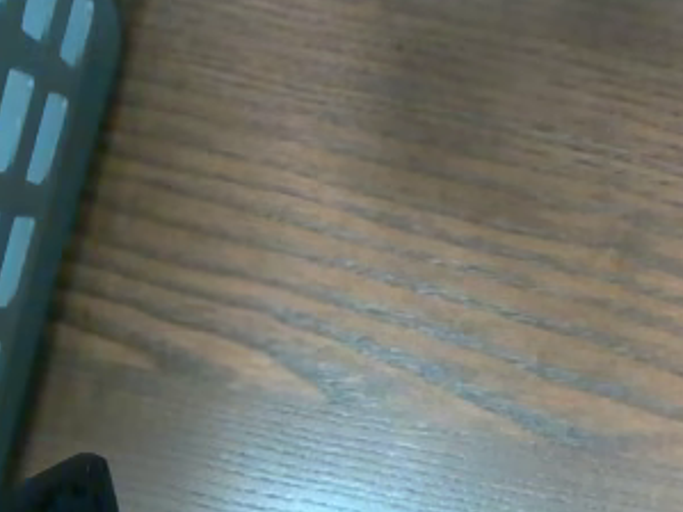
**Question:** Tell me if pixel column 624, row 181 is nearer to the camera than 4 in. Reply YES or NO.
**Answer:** NO

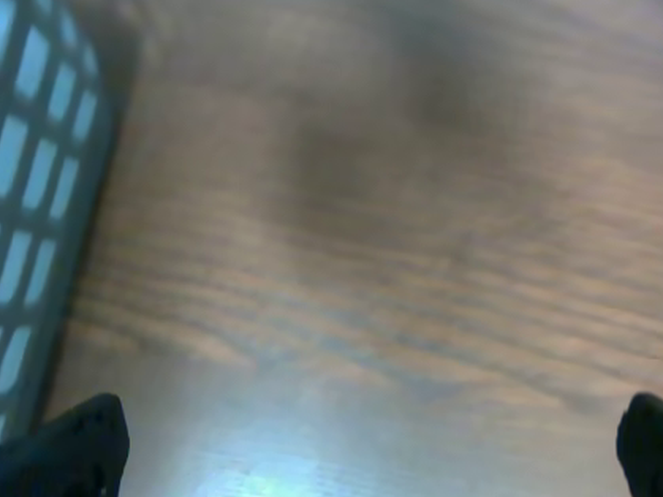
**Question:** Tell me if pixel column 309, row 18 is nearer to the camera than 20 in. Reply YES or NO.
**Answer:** YES

